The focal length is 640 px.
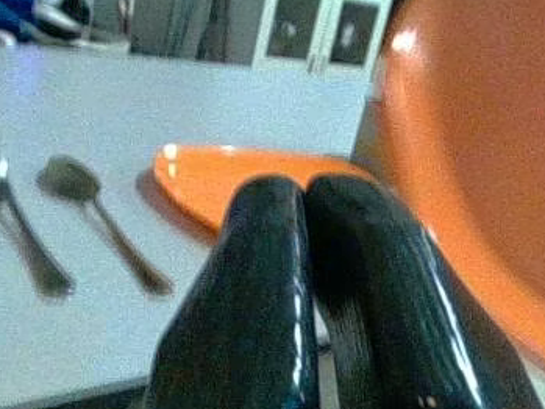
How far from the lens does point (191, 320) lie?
69 mm

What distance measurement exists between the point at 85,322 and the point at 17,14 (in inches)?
31.10

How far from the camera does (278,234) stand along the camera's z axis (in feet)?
0.251

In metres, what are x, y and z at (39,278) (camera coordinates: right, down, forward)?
(-0.124, 0.039, 0.337)

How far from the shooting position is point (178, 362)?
0.066 metres

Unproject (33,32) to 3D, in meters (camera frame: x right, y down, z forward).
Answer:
(-0.360, -0.259, 0.923)

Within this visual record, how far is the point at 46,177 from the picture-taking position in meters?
0.446

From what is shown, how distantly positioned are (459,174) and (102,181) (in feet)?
0.978

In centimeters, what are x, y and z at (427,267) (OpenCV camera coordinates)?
(1.7, 0.7, 7.1)

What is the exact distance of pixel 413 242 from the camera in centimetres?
7.5

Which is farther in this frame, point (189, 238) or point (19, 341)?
point (189, 238)

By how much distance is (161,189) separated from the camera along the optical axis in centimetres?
46.9

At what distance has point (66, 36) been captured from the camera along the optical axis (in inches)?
38.16

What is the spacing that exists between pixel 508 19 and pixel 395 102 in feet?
0.208

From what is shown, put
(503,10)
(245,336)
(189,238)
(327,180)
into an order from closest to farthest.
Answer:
(245,336)
(327,180)
(503,10)
(189,238)

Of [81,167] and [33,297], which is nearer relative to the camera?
[33,297]

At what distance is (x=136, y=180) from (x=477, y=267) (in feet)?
1.040

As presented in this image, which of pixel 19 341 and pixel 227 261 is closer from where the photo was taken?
pixel 227 261

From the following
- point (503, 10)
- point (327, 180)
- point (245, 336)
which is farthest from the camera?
point (503, 10)

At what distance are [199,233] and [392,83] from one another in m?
0.233

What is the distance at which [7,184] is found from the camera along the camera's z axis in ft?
1.369

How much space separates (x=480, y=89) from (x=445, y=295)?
18.9cm

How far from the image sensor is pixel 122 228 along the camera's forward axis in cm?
40.5
